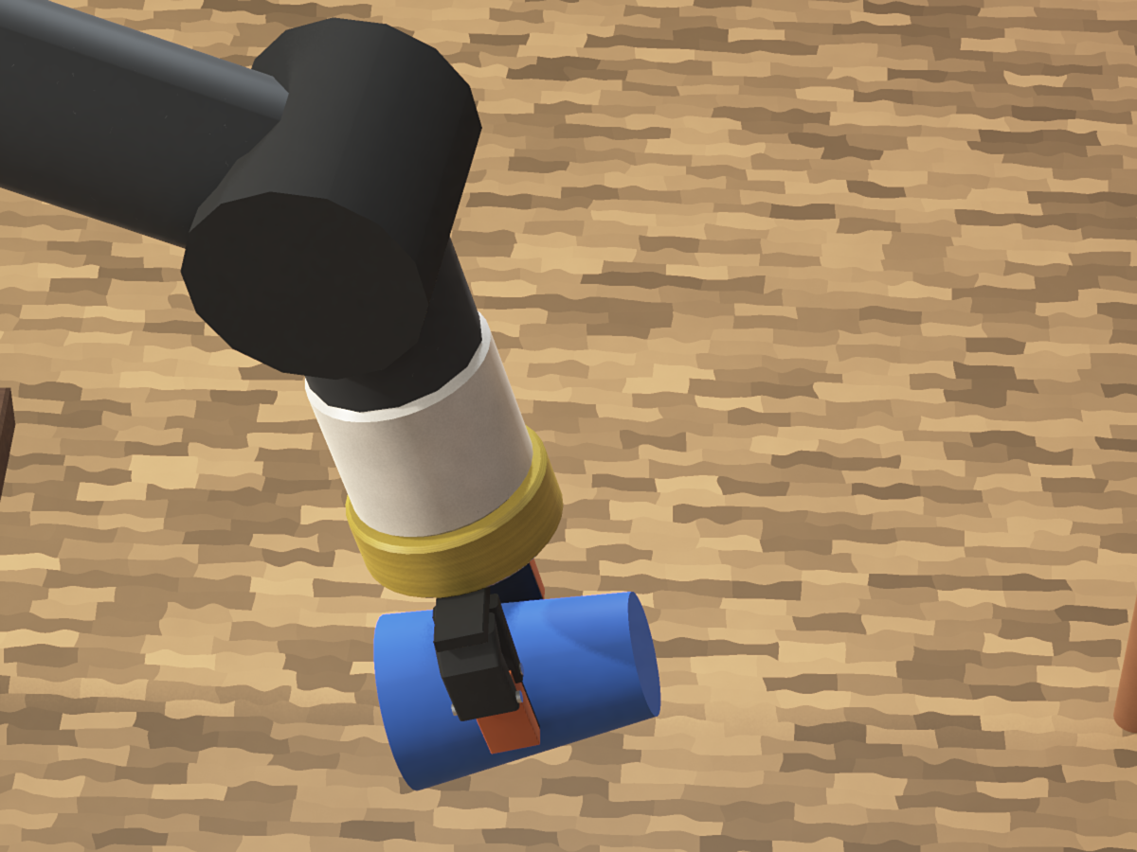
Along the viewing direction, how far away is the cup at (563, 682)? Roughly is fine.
136 centimetres
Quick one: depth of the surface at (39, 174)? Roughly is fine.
122 centimetres
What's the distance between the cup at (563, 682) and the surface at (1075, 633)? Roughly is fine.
117 centimetres
